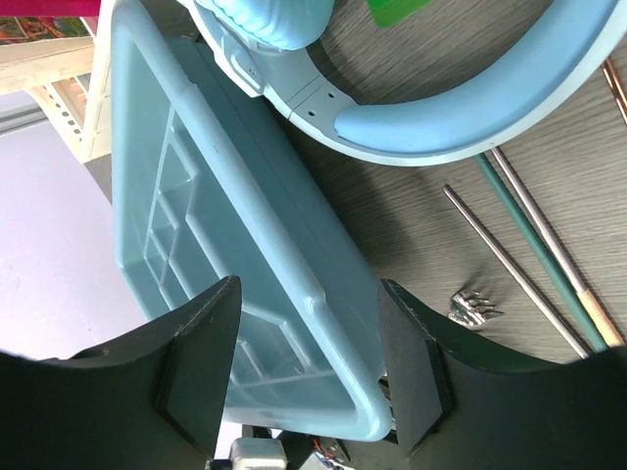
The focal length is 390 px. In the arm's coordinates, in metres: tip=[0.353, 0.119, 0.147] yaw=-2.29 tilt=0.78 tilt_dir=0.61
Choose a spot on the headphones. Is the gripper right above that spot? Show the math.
Headphones: at (258, 38)
Where the gripper would land: (465, 161)
Gap right in the picture ≈ -0.089 m
Gap up in the picture ≈ 0.063 m
Picture right, in the arm's axes = (cos(yaw), sin(yaw)) = (cos(-2.29), sin(-2.29)) = (-0.659, -0.752)
Picture up, in the arm's axes = (-sin(yaw), cos(yaw)) = (0.752, -0.659)
Move = gap right × picture right + gap up × picture up = -0.089 × (-0.659, -0.752) + 0.063 × (0.752, -0.659) = (0.106, 0.025) m
Target = tip + move = (0.353, 0.119) + (0.106, 0.025) = (0.459, 0.144) m
Distance to move = √(0.106² + 0.025²) = 0.109 m
Lined up (within 0.02 m)? 0.109 ≥ 0.02, so no
